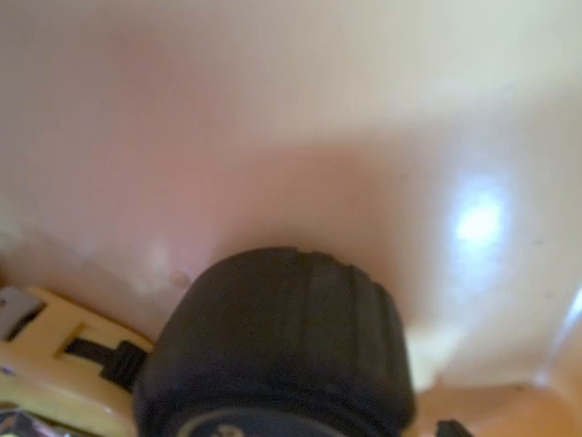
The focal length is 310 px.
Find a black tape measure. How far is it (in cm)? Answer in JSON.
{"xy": [276, 396], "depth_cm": 5.3}
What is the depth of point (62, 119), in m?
0.067
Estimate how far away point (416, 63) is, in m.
0.057
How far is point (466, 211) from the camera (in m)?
0.071
